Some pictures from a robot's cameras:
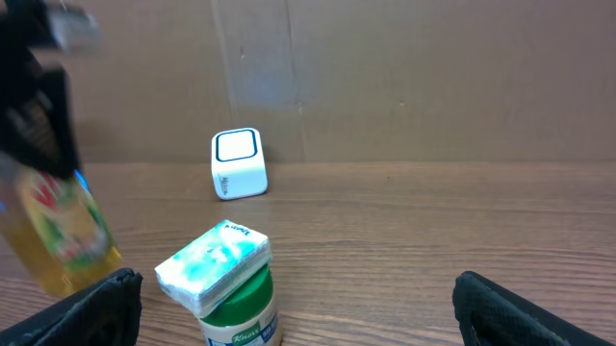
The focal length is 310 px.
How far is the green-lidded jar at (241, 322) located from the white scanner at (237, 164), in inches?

It's about 12.8 in.

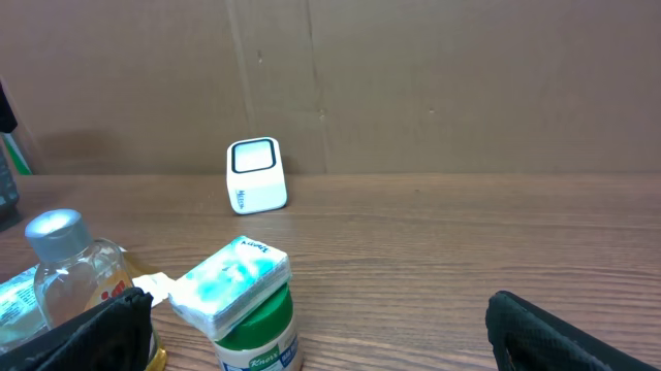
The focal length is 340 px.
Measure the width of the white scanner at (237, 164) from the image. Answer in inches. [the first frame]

3.5 in

